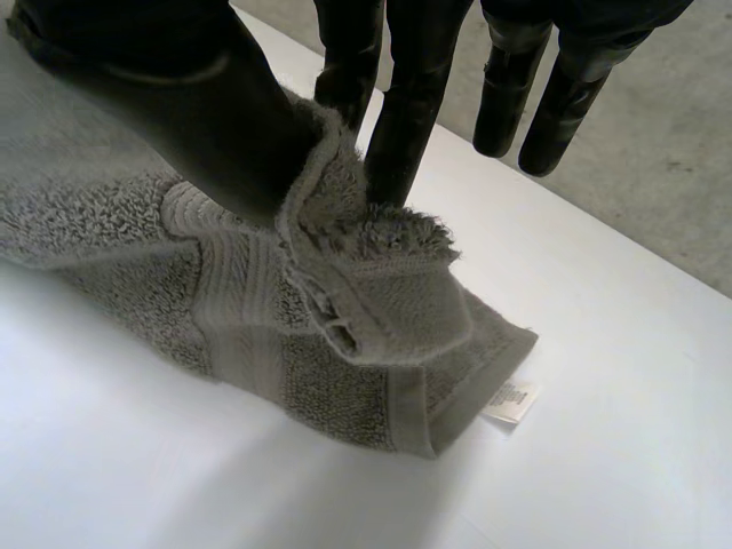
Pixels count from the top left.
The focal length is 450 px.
In this picture, how far from the camera is the small white label?
1. 732 mm
2. 403 mm
3. 1332 mm
2
What's the minimum gripper opening that fits around the small white label?
1. 14 mm
2. 31 mm
2
